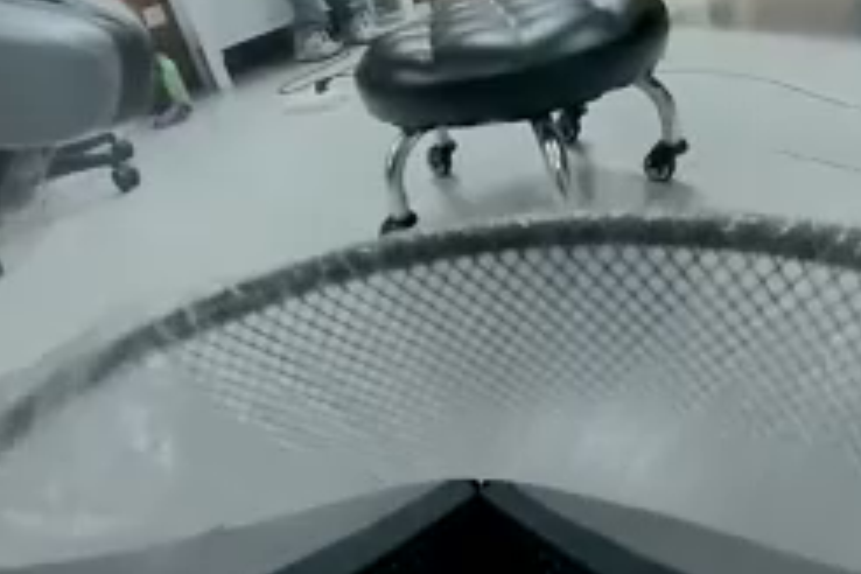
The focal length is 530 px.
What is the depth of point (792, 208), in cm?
52.3
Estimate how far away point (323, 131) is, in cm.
112.9
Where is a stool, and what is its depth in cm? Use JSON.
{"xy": [526, 54], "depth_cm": 41.2}
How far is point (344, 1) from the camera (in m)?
1.98
